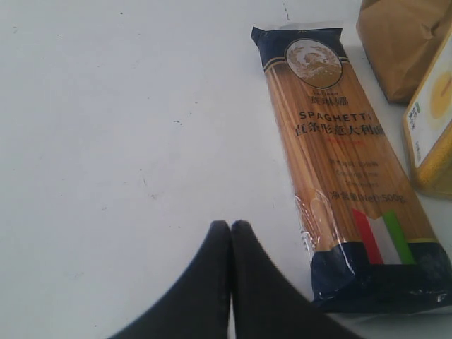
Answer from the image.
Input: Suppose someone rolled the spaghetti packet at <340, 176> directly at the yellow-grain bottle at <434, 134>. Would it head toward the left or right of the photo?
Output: right
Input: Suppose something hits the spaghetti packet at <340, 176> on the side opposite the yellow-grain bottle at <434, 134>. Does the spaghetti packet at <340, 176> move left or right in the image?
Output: right
